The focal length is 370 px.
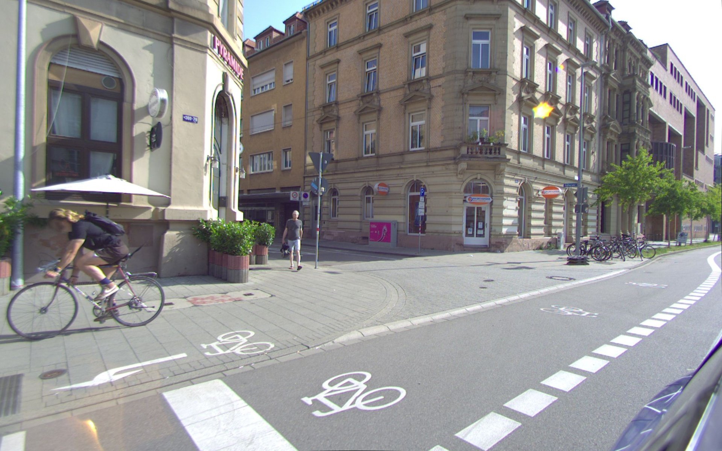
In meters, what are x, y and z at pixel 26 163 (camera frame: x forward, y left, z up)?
(7.48, 6.61, 1.11)

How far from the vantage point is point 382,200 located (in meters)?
22.4

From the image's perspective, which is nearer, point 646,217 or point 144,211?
point 144,211

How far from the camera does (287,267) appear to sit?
38.3ft

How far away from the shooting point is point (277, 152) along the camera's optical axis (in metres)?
29.2

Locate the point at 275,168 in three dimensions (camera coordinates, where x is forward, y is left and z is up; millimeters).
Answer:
(29375, 6376, 3995)

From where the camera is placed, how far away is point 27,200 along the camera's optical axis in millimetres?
7346

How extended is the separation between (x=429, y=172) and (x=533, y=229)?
22.6 feet

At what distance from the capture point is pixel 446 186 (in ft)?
64.3

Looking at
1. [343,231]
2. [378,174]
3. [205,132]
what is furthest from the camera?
[343,231]

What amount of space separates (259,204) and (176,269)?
2826 centimetres

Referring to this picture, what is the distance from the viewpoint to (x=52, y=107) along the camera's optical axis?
26.1ft

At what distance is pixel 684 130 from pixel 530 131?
130ft

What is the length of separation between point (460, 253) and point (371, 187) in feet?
25.4

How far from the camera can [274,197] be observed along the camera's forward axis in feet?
96.3

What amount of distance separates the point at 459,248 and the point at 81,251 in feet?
55.8

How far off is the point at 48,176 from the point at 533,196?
69.9ft

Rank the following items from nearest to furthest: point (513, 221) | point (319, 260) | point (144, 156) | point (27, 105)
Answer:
point (27, 105), point (144, 156), point (319, 260), point (513, 221)

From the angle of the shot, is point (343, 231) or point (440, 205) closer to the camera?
point (440, 205)

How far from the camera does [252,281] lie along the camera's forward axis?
870cm

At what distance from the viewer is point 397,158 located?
2173 centimetres

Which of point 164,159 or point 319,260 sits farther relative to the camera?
point 319,260

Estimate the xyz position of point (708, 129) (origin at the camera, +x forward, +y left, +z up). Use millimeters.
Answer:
(57303, -54031, 13562)
